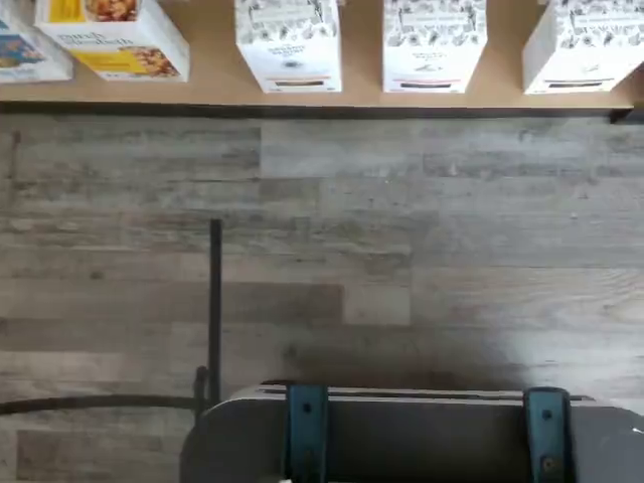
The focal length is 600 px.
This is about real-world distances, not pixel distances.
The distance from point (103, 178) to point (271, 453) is 595 millimeters.
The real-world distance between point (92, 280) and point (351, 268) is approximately 425 millimeters.
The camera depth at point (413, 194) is 962 millimeters.
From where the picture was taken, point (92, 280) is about 996 millimeters away.
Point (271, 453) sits 622 millimeters from the camera.
